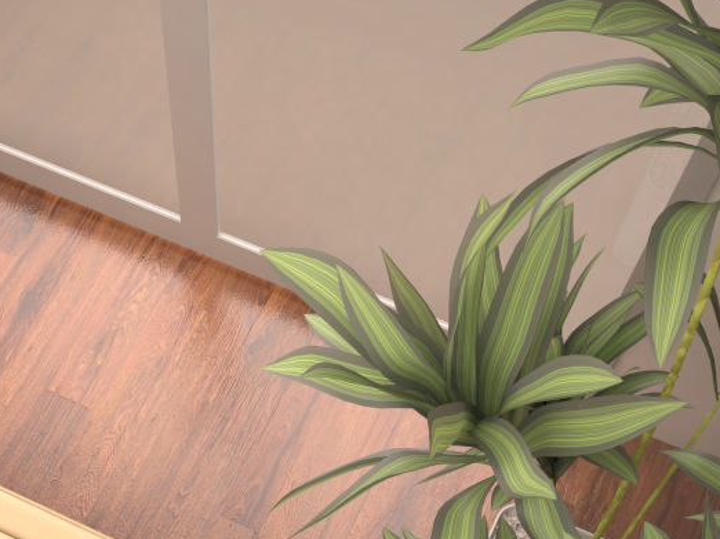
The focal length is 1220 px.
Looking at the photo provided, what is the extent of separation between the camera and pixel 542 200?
137 cm

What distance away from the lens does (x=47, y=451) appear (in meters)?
2.78

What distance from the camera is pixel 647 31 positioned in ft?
3.87

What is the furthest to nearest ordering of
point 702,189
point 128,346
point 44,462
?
point 128,346 > point 44,462 > point 702,189

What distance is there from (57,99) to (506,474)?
187 centimetres

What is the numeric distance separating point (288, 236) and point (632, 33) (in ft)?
5.80

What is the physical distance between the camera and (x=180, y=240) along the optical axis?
121 inches

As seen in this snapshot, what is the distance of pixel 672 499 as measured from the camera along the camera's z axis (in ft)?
9.33

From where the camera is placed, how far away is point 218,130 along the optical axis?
2.67 metres

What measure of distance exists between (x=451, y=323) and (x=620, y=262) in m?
1.21

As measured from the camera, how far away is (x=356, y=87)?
239cm

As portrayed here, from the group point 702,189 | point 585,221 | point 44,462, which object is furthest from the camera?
point 44,462

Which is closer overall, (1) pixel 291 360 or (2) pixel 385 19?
(1) pixel 291 360

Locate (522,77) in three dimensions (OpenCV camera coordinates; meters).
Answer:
(0.27, -0.32, 2.21)

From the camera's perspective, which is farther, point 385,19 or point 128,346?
point 128,346

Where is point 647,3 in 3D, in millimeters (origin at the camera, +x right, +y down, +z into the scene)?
(269, -246, 1244)

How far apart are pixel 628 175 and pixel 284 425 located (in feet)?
3.34

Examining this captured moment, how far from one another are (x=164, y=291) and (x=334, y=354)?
64.1 inches

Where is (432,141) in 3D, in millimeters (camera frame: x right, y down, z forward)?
(135, -240, 2425)

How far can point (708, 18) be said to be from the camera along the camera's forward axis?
6.45ft

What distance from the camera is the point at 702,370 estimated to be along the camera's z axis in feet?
8.69

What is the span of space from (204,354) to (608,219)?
105 cm

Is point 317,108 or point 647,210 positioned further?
point 317,108
